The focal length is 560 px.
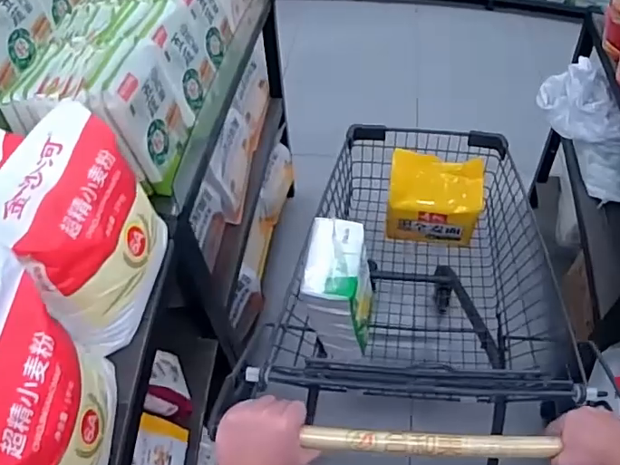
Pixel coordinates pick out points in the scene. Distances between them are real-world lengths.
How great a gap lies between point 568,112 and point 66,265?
119.6cm

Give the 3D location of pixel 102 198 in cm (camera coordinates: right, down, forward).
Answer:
(-26.9, -4.6, 68.3)

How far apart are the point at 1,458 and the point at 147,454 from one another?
20.08 inches

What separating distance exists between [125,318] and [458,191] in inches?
29.67

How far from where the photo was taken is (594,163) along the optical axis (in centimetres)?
132.2

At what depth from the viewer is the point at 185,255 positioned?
994 millimetres

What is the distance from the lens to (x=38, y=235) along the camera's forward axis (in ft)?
2.02

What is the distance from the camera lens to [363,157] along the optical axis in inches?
51.26

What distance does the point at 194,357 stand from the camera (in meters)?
1.17

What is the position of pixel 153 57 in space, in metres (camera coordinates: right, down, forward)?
(-0.254, -0.280, 0.836)

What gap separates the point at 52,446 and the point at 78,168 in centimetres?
34.9

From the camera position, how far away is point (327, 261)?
3.002ft

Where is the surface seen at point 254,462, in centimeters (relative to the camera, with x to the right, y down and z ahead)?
(-5.9, 22.9, 52.3)

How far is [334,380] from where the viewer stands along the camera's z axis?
0.91m

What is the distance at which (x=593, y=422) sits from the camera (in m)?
0.52

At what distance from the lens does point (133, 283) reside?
2.446 feet
